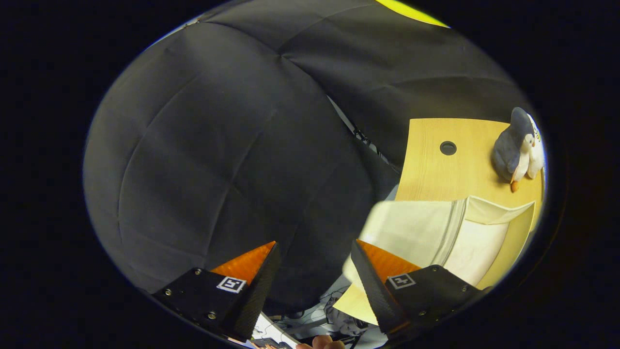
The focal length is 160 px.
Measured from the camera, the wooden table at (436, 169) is 36.7 cm away.
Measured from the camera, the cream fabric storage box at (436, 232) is 28.8 cm away.
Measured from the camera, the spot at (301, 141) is 59.6 cm away.
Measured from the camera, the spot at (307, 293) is 80.2 cm away.
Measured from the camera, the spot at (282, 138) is 55.0 cm away.
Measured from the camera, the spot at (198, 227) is 41.6 cm away.
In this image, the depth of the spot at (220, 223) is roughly 46.7 cm.
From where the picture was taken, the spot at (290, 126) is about 55.6 cm away.
